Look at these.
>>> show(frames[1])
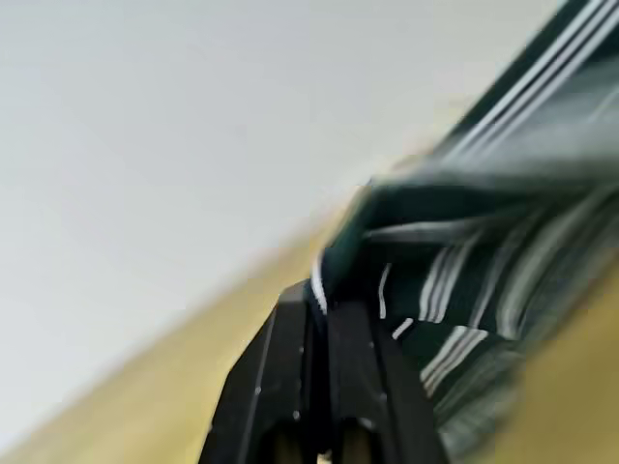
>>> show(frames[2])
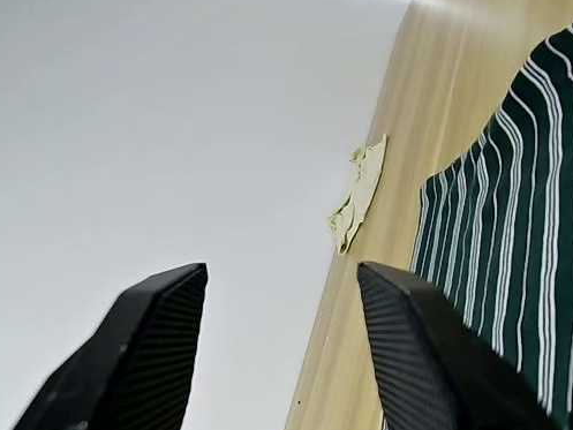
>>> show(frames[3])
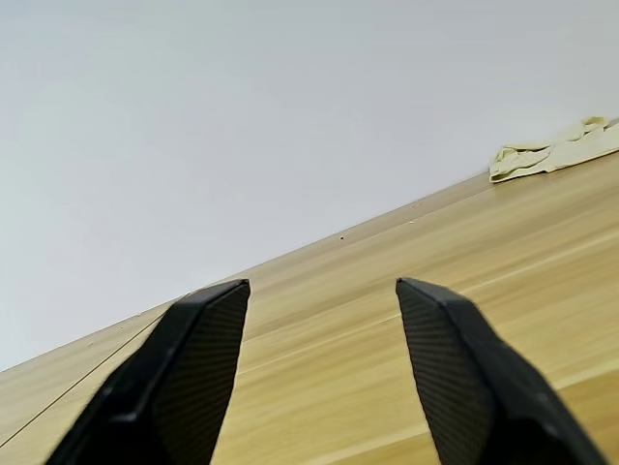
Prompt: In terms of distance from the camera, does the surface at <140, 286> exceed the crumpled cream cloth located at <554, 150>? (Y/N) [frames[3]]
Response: Y

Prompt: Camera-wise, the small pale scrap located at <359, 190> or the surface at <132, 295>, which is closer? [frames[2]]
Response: the surface at <132, 295>

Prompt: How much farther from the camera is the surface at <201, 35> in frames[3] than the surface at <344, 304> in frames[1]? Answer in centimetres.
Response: 42.3 cm

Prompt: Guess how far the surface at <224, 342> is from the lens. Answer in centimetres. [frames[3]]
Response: 8.1 cm

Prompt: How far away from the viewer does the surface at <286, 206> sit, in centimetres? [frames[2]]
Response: 72.8 cm

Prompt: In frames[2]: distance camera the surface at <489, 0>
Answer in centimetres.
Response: 38.0 cm

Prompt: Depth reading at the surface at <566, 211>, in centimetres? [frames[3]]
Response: 32.4 cm

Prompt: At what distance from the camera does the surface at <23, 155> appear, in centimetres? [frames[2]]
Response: 68.9 cm

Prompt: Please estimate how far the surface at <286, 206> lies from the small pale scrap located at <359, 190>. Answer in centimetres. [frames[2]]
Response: 15.1 cm

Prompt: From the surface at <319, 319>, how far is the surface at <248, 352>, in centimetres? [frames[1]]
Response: 1.8 cm

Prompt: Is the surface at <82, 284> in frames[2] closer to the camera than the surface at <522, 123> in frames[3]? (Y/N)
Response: N

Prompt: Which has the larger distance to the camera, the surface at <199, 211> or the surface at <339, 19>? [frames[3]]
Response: the surface at <199, 211>

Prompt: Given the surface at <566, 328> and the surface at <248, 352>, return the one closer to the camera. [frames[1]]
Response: the surface at <248, 352>

